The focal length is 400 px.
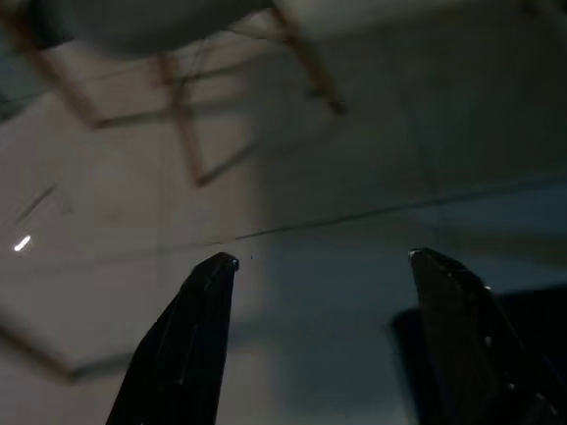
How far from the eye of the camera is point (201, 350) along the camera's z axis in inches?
3.05

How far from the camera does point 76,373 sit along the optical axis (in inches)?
31.67

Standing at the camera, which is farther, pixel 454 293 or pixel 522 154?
pixel 522 154

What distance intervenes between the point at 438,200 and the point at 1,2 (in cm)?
101.0

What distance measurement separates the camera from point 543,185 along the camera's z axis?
81.3 centimetres

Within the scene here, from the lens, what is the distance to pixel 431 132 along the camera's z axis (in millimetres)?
883

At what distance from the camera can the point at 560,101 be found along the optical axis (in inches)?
33.80

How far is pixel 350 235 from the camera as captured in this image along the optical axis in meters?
0.826

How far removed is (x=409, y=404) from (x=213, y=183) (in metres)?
0.602

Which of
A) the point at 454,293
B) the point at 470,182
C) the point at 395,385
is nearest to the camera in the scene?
the point at 454,293

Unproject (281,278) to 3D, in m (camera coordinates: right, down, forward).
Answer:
(-0.004, 0.133, 0.810)

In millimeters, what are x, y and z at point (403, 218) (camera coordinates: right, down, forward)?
(249, 12, 825)

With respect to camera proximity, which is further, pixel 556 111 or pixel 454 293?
pixel 556 111

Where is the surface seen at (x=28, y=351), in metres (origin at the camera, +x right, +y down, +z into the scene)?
(-0.414, 0.227, 0.650)

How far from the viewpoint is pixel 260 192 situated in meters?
0.897

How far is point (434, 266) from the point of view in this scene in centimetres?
9.8

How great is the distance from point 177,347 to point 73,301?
92.8 cm

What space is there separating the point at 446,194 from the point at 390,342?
1.080 ft

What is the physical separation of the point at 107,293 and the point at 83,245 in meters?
0.145

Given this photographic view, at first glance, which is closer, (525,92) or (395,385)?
(395,385)

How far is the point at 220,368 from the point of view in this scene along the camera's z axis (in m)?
0.088

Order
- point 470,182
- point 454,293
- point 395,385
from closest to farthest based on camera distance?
point 454,293 → point 395,385 → point 470,182

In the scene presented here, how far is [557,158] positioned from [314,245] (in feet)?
1.774
